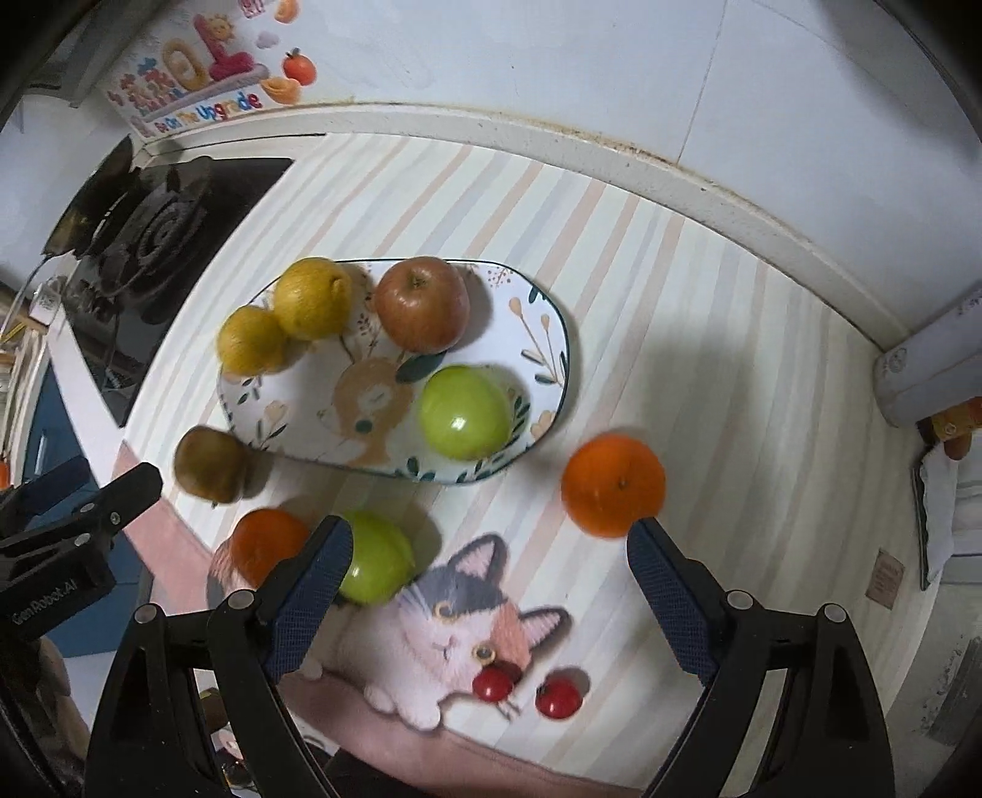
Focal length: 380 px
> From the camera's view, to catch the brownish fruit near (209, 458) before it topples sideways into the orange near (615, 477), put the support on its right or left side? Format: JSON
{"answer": "right"}
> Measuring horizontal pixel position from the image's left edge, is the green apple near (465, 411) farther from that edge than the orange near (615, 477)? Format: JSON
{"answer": "no"}
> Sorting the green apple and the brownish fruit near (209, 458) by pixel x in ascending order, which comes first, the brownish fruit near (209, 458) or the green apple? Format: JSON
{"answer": "the brownish fruit"}
